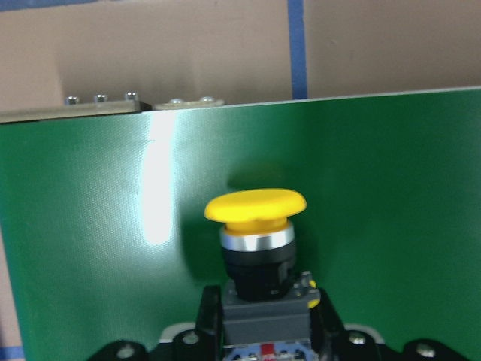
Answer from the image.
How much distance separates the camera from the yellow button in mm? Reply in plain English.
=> The camera sees the yellow button at a depth of 137mm.
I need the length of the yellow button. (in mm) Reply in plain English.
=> The overall length of the yellow button works out to 42mm.
